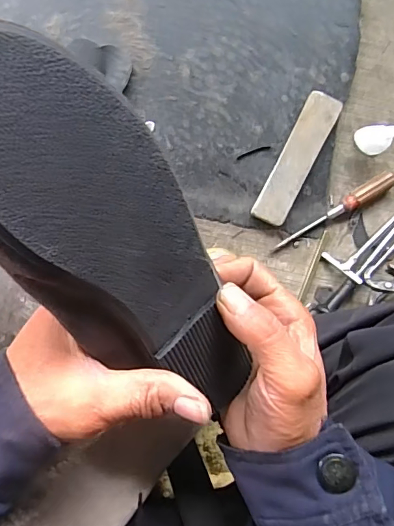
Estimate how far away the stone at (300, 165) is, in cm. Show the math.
Opposite edges: (329, 95), (265, 222)
Physical size ≈ 19.6 cm
Size in pixels = sqrt((329 - 265)^2 + (222 - 95)^2) = 142 px
Focal length ≈ 450 px
Distance from the camera = focal length * physical size / size in pixels = 450 * 19.6 / 142 = 62.1 cm
